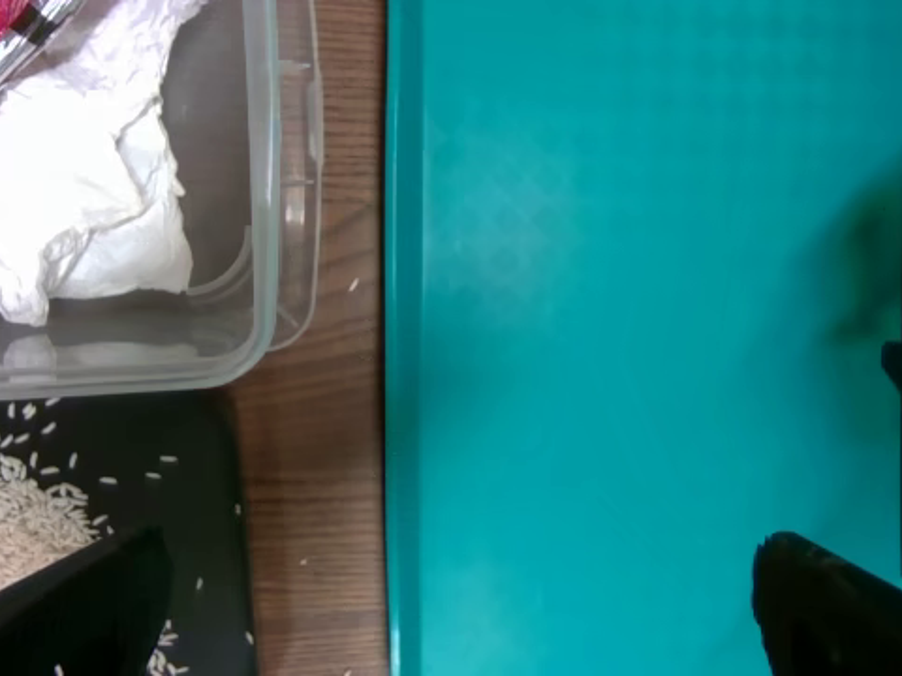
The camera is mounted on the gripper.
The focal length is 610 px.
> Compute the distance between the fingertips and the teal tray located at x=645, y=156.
23.4 centimeters.
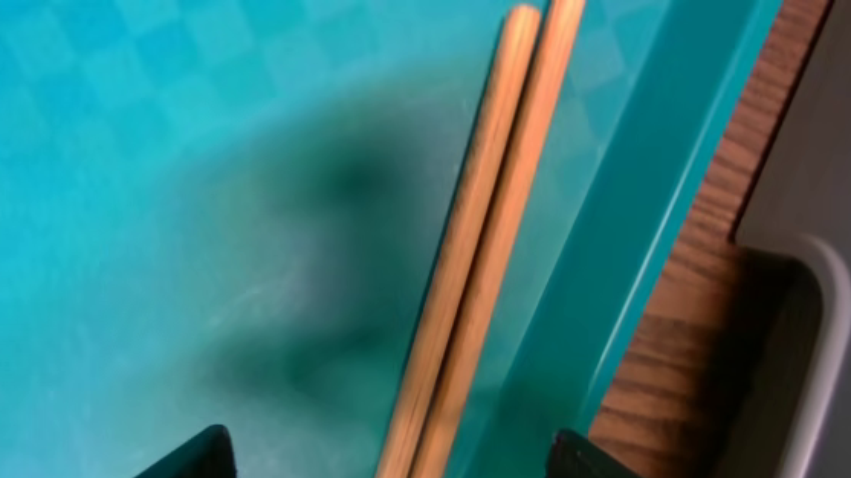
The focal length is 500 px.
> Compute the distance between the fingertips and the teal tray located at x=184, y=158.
7.8 centimeters.
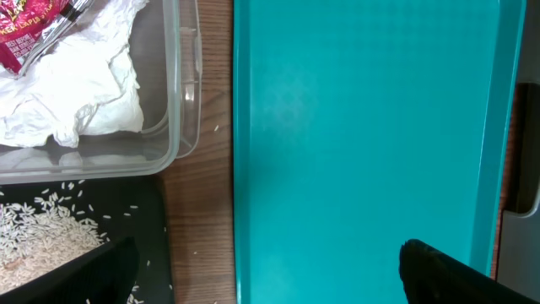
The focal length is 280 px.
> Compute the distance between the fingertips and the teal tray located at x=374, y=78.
24.5 centimeters.
